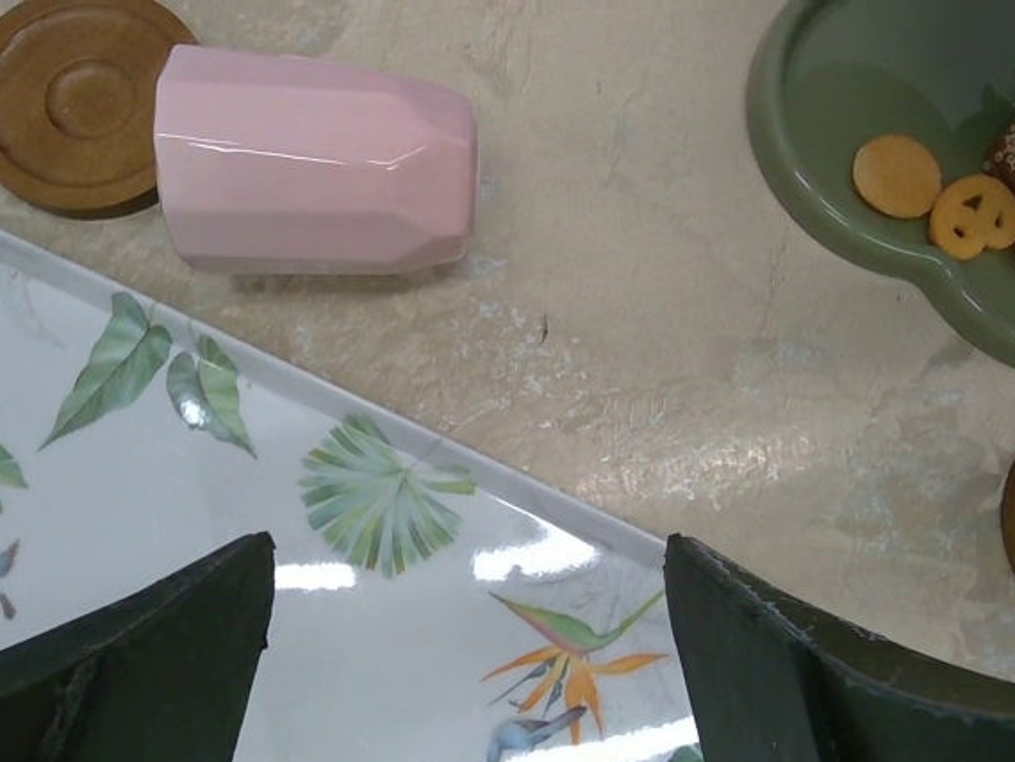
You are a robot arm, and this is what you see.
Which way in the image, up or down, should the robot move the pink faceted cup to put it at the leaf-patterned tray @ x=468, y=691?
Answer: Down
To end up at the pink faceted cup, should the leaf-patterned tray @ x=468, y=691 be nudged left or right?
Answer: Left
Would a finger opening of 40 mm be too small for the pink faceted cup?
Answer: Yes
